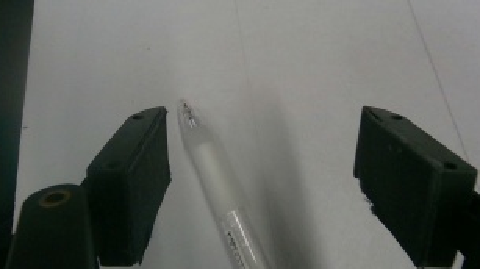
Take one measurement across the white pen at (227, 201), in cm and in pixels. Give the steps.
Actual size ≈ 1.5 cm
Opposite edges: (211, 208), (243, 195)
Size in pixels = √((243 − 211)² + (208 − 195)²) = 35 px
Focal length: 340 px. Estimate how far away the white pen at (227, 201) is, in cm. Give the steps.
Distance from the camera = focal length × actual size / size in pixels = 340 × 1.5 / 35 = 14.6 cm
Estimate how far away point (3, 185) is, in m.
0.243
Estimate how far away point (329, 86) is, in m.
0.164
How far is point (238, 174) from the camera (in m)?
0.150
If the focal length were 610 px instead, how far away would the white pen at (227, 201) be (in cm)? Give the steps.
Distance from the camera = focal length × actual size / size in pixels = 610 × 1.5 / 35 = 26.1 cm
